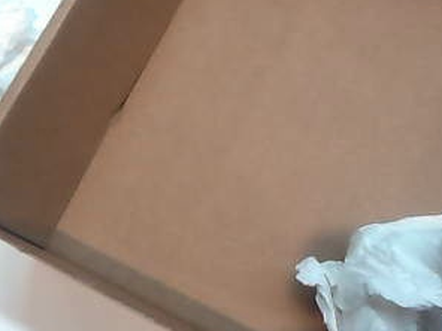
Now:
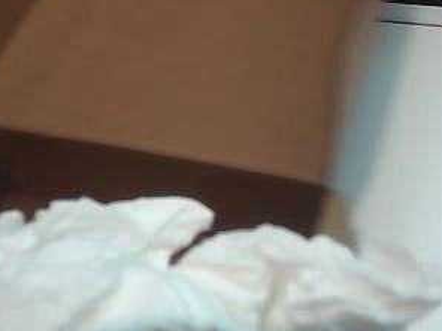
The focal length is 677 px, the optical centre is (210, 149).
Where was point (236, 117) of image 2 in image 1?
out of view
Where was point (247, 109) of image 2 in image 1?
out of view
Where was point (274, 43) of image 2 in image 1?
out of view
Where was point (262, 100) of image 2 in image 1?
out of view
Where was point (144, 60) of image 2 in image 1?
out of view
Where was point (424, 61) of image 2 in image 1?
out of view
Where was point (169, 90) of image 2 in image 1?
out of view
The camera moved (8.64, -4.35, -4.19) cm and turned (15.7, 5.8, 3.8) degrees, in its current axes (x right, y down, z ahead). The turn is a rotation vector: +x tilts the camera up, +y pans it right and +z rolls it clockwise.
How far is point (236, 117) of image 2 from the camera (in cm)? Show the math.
Match in image 1: out of view, so can't triangulate
Depth by eye ≈ 28.8 cm
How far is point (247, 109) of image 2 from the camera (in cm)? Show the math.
Match in image 1: out of view, so can't triangulate
Depth by eye ≈ 28.9 cm
